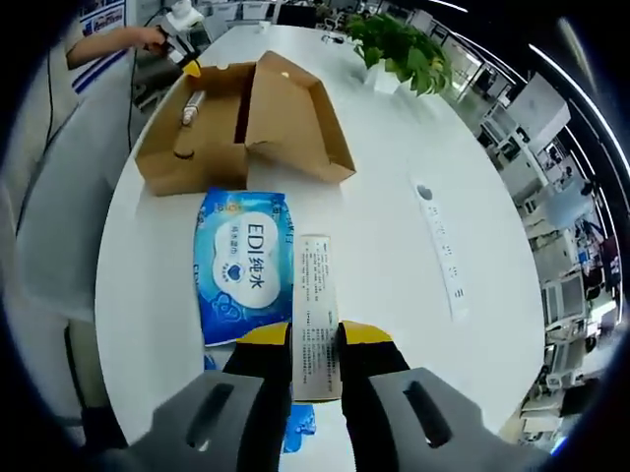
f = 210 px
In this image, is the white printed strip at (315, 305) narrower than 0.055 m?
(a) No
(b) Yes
b
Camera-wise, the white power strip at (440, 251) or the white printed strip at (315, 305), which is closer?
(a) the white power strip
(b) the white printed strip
b
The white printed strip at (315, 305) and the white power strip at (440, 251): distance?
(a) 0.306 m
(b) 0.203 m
a
